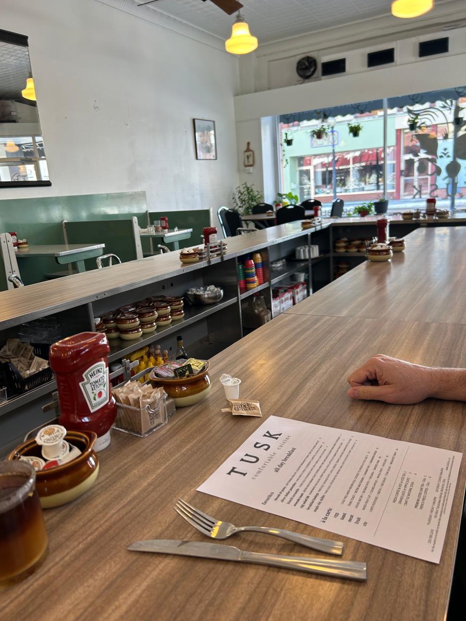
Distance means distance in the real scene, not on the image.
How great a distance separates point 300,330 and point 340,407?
0.61 metres

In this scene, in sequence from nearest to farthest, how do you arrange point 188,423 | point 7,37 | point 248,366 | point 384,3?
point 188,423
point 248,366
point 7,37
point 384,3

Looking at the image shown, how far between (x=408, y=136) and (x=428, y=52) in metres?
1.32

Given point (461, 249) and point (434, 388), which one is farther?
point (461, 249)

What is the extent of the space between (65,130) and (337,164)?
17.4ft

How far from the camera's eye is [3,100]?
187 inches

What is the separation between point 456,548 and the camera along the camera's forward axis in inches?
25.5

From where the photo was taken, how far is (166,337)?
3104 mm

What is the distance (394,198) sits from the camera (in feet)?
28.2

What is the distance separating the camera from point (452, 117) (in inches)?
302

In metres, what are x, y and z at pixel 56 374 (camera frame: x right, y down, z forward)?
(-0.33, 0.12, 0.85)

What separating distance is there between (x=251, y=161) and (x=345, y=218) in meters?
3.54

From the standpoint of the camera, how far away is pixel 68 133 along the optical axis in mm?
5553

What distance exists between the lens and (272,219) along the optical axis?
747cm

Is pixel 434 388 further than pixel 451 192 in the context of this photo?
No

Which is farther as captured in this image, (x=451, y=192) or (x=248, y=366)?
(x=451, y=192)

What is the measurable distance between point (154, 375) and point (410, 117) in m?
8.36

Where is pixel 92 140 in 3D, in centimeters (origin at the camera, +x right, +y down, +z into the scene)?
(-179, -217, 589)

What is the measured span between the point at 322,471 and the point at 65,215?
17.6 ft

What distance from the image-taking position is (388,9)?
291 inches

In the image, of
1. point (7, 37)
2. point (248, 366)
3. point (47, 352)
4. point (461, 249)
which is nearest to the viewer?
point (248, 366)

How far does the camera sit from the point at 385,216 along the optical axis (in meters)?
5.44

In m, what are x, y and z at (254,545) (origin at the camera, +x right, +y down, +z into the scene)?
(0.03, 0.34, 0.66)
